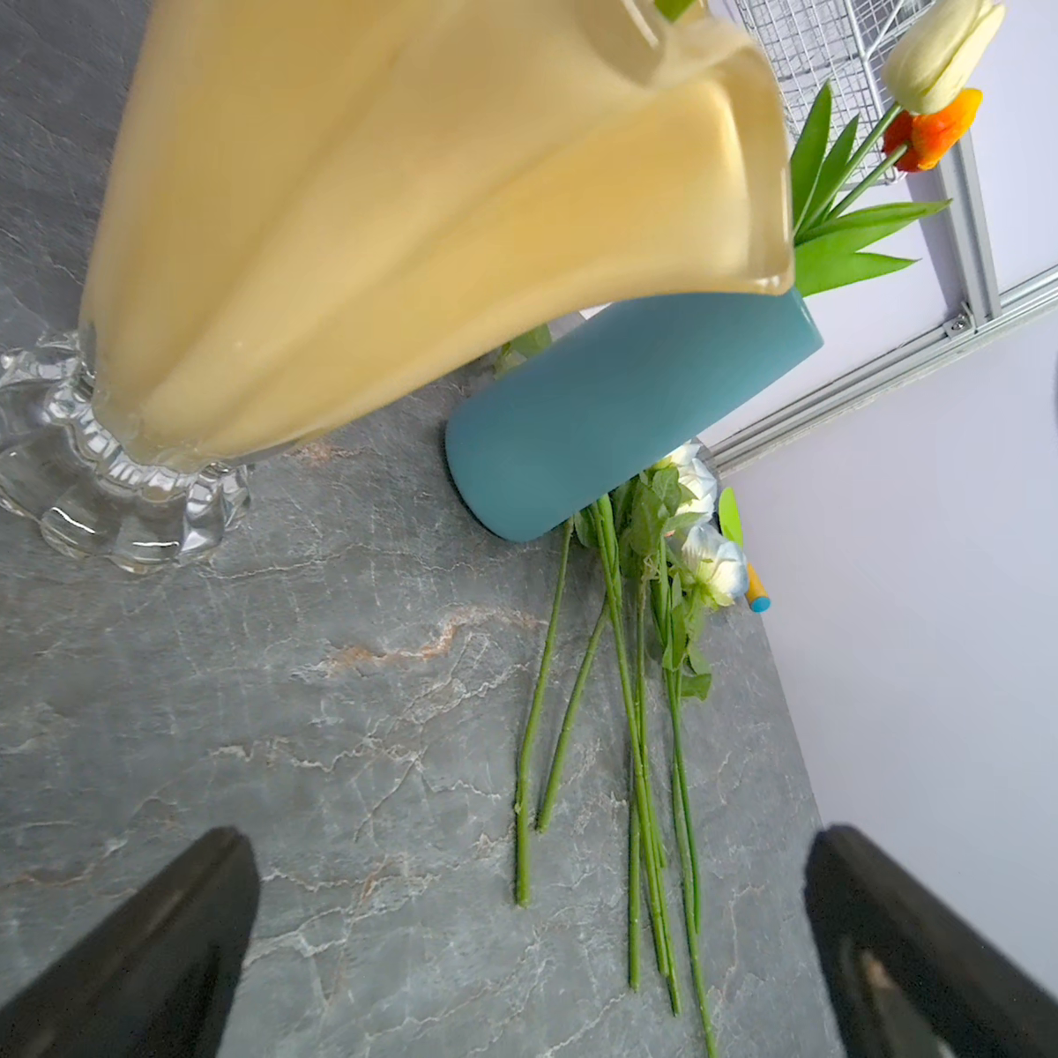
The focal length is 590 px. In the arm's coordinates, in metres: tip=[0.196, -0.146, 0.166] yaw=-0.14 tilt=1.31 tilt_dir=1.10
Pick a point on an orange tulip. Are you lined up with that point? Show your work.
Orange tulip: pixel (928, 134)
Going straight down, the gripper lands at: (108, 936)
Error right in the image: about 0.133 m
Error up in the image: about 0.302 m
Image right, in the arm's axes = (cos(yaw), sin(yaw)) = (cos(-0.14), sin(-0.14)) = (0.990, -0.140)
Image up, in the arm's axes = (-sin(yaw), cos(yaw)) = (0.140, 0.990)
Move = error right * image right + error up * image up = 0.133 * (0.990, -0.140) + 0.302 * (0.140, 0.990) = (0.174, 0.280) m
Goal = tip + move = (0.196, -0.146) + (0.174, 0.280) = (0.370, 0.134) m
Length of the move = sqrt(0.174^2 + 0.280^2) = 0.330 m
Lined up (within 0.02 m)? 0.330 >= 0.02, so no
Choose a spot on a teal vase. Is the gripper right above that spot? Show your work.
Teal vase: pixel (651, 372)
Going straight down, the gripper lands at: (108, 936)
Error right in the image: about 0.113 m
Error up in the image: about 0.233 m
Image right, in the arm's axes = (cos(yaw), sin(yaw)) = (cos(-0.14), sin(-0.14)) = (0.990, -0.140)
Image up, in the arm's axes = (-sin(yaw), cos(yaw)) = (0.140, 0.990)
Move = error right * image right + error up * image up = 0.113 * (0.990, -0.140) + 0.233 * (0.140, 0.990) = (0.144, 0.215) m
Goal = tip + move = (0.196, -0.146) + (0.144, 0.215) = (0.340, 0.069) m
Length of the move = sqrt(0.144^2 + 0.215^2) = 0.259 m
Lined up (within 0.02 m)? 0.259 >= 0.02, so no
